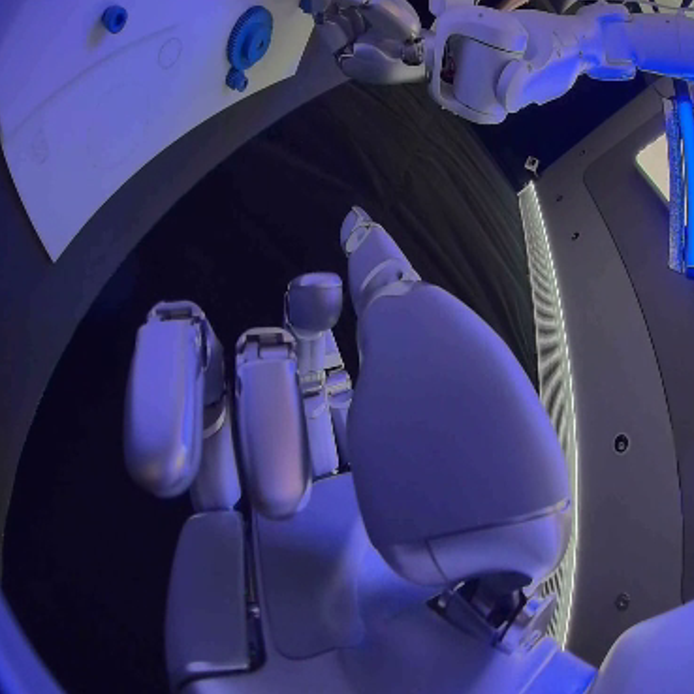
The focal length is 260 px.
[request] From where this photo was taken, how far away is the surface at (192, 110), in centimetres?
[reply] 19.2 cm
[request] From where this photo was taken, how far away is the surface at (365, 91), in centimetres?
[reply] 109.7 cm
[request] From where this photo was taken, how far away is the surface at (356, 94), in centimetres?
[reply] 102.8 cm
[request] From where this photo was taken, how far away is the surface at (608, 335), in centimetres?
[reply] 94.7 cm
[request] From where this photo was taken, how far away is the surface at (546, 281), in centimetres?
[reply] 147.7 cm
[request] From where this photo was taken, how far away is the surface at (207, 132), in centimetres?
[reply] 25.0 cm
